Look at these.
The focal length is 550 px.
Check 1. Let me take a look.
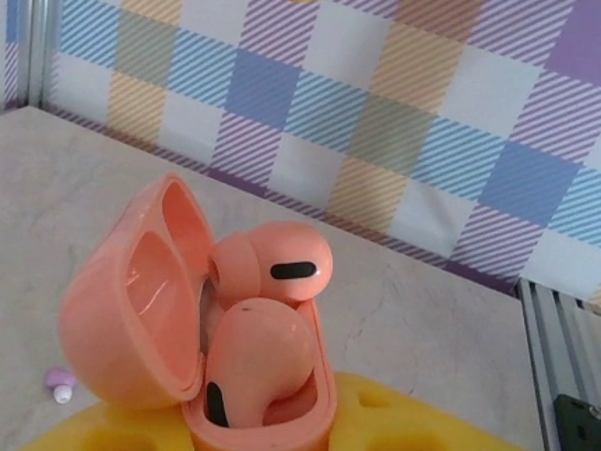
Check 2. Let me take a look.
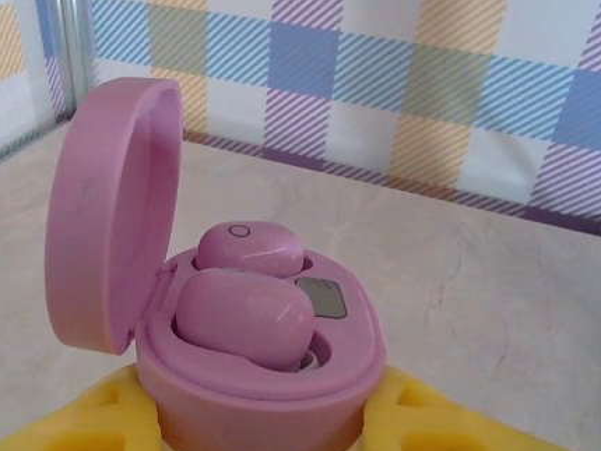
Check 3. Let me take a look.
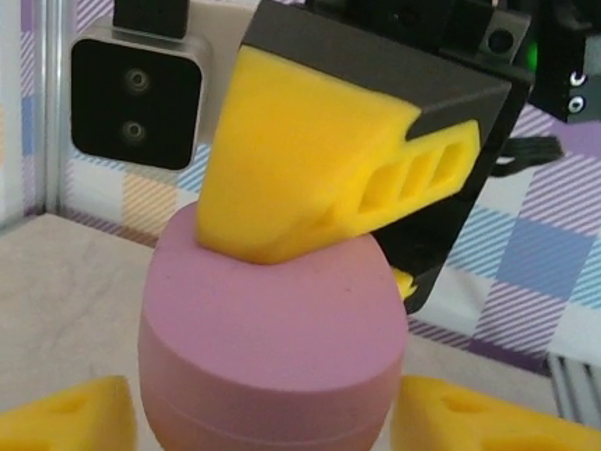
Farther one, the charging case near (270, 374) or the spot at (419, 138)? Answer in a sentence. Of the pair the charging case near (270, 374) and the spot at (419, 138), the one farther out is the spot at (419, 138).
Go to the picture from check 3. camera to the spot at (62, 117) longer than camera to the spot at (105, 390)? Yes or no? yes
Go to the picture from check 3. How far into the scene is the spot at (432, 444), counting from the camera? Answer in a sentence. The distance from the camera to the spot at (432, 444) is 0.072m.
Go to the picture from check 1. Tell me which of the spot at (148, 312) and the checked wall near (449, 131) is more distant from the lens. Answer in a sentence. Comparing the checked wall near (449, 131) and the spot at (148, 312), the more distant object is the checked wall near (449, 131).
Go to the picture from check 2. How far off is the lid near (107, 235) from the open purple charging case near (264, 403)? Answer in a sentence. A string stretched from the open purple charging case near (264, 403) to the lid near (107, 235) would measure 0.029m.
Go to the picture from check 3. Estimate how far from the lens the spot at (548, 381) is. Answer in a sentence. By my estimate, the spot at (548, 381) is 0.665m from the camera.
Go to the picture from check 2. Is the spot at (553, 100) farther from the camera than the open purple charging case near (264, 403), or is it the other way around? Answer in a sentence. Of the spot at (553, 100) and the open purple charging case near (264, 403), the camera is farther from the spot at (553, 100).
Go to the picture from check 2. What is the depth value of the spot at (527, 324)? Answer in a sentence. The photo places the spot at (527, 324) at a depth of 0.506m.
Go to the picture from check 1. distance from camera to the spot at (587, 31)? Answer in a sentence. In camera coordinates, the spot at (587, 31) has a depth of 0.598m.
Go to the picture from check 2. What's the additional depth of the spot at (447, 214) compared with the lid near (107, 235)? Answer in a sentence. From the camera, the spot at (447, 214) is more distant than the lid near (107, 235) by 0.583m.
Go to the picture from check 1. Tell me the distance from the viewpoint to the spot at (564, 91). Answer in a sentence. Seen from the camera, the spot at (564, 91) lies at a depth of 0.628m.
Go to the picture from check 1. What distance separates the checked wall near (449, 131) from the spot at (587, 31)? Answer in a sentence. Measured point to point, the checked wall near (449, 131) and the spot at (587, 31) are 0.177m apart.
